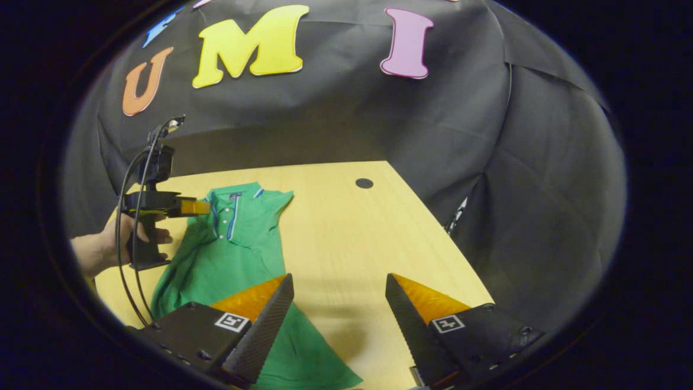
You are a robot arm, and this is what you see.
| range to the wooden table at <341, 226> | 16.3 inches |
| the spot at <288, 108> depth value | 17.9 inches |
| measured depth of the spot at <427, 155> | 24.6 inches |
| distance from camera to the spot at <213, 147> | 18.5 inches |
